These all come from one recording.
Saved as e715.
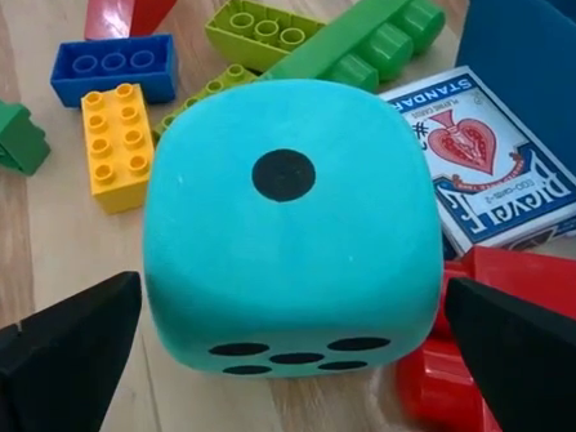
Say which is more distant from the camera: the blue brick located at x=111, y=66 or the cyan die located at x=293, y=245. The blue brick.
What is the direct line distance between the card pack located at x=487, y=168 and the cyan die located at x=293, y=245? 13.4 centimeters.
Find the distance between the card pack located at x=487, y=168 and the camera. 19.2 centimeters.
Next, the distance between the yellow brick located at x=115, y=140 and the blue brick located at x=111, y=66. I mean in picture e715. 5.6 centimeters.
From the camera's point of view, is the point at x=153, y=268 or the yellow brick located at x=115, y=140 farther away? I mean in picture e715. The yellow brick located at x=115, y=140.
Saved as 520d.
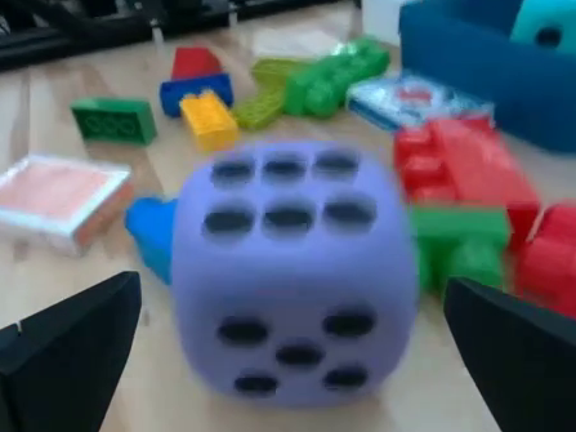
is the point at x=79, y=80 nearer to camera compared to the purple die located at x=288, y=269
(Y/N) N.
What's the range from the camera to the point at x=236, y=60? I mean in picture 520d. 47.1 centimeters.
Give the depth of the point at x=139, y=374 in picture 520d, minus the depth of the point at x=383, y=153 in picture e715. 7.7 centimeters.
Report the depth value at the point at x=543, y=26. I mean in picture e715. 17.7 centimeters.
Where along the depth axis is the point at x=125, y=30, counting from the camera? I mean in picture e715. 23.7 centimeters.
